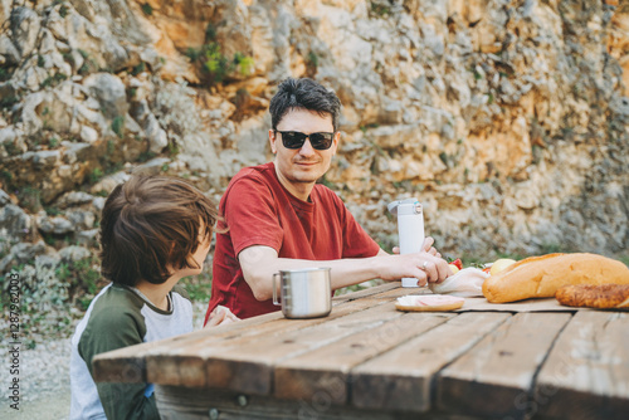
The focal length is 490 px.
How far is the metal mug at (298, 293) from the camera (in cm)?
144.3
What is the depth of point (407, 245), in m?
2.023
